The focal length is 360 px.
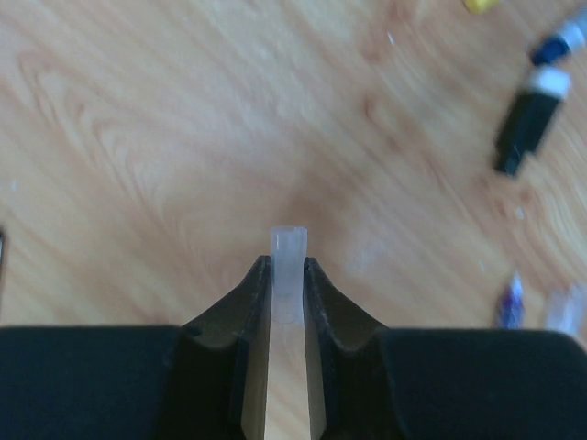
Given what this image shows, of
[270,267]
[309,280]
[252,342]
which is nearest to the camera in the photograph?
[252,342]

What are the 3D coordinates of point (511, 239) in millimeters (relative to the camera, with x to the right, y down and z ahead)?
(96, 10, 154)

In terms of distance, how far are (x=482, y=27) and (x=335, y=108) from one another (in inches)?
2.48

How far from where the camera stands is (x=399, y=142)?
0.479 feet

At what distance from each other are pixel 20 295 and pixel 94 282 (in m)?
0.04

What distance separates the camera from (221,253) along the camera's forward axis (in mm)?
160

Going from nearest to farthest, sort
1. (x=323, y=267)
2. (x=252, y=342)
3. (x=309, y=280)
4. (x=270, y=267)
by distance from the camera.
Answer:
1. (x=252, y=342)
2. (x=309, y=280)
3. (x=270, y=267)
4. (x=323, y=267)

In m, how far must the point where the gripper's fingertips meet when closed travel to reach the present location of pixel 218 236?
0.03

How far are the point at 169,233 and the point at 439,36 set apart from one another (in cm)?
13.7

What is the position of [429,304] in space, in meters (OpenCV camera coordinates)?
(0.063, 0.040, 0.162)

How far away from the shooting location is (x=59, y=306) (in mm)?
170

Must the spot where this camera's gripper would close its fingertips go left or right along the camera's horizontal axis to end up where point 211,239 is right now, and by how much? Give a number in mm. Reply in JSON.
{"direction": "left", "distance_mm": 29}

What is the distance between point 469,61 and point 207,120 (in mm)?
106

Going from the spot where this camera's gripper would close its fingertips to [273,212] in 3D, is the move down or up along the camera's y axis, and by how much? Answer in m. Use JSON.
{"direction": "up", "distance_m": 0.022}

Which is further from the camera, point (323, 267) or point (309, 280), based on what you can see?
point (323, 267)

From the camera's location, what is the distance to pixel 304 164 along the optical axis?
15.0 cm

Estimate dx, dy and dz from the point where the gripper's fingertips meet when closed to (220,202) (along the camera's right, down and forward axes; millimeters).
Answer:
(-24, -26, 6)

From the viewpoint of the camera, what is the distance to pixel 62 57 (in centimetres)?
14.3

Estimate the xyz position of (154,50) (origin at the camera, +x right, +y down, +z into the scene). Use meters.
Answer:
(-0.055, -0.067, 0.141)

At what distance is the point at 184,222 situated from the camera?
0.16 m

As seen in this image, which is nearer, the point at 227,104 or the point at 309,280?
the point at 309,280

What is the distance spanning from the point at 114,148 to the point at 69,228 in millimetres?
44

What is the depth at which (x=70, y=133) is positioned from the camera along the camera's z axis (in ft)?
0.49

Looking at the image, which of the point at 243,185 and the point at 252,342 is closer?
the point at 252,342

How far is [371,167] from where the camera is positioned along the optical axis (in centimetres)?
14.9

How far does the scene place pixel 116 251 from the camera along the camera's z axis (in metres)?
0.16

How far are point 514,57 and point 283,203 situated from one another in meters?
0.11
